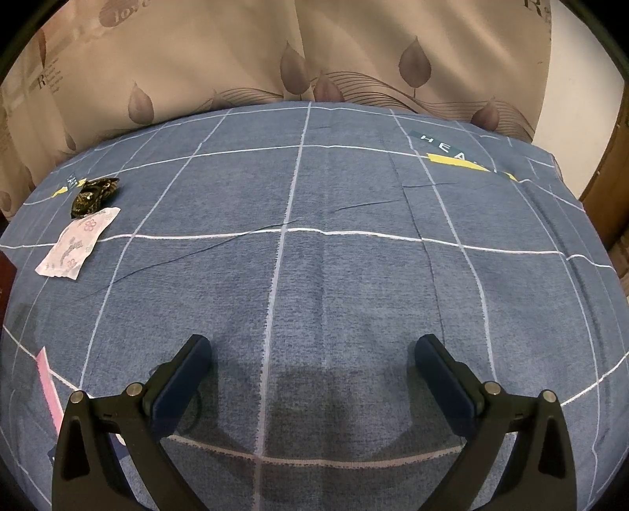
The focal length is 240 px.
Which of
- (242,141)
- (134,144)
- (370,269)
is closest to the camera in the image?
(370,269)

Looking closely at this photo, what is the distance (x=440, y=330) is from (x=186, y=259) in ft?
0.51

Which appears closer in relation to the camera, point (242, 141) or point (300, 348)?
point (300, 348)

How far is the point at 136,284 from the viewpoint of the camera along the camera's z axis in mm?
129

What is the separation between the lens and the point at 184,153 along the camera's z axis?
232 millimetres

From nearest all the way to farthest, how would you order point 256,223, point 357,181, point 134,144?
1. point 256,223
2. point 357,181
3. point 134,144

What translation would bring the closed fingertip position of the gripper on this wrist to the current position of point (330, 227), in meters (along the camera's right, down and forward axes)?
(0.010, -0.062, 0.024)

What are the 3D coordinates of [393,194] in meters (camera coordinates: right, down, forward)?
(0.062, -0.057, 0.176)

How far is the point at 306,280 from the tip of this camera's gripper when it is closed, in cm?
3.0

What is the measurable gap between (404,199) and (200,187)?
0.17 metres

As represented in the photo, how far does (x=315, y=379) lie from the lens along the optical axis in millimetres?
99

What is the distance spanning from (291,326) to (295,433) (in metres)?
0.05

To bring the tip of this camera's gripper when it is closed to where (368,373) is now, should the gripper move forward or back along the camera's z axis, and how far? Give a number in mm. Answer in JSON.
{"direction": "back", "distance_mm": 29}

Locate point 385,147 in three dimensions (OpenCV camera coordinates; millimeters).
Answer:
(76, -126, 225)

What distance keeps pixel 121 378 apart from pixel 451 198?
0.883 feet

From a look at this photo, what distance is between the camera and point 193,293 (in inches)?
4.94

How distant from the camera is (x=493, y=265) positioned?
136mm

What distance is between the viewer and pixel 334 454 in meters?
0.08

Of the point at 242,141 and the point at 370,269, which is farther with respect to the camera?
the point at 242,141

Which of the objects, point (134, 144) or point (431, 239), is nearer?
point (431, 239)

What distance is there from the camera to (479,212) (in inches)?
6.65

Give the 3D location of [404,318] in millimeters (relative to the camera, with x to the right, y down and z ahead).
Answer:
(47, 26, 116)

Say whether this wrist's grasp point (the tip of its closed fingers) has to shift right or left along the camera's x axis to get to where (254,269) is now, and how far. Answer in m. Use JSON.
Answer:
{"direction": "left", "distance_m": 0.035}

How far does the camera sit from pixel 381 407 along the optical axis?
0.09 meters

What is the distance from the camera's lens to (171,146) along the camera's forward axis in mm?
249

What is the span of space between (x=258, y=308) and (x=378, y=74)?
0.38 metres

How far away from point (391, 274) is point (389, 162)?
0.13 metres
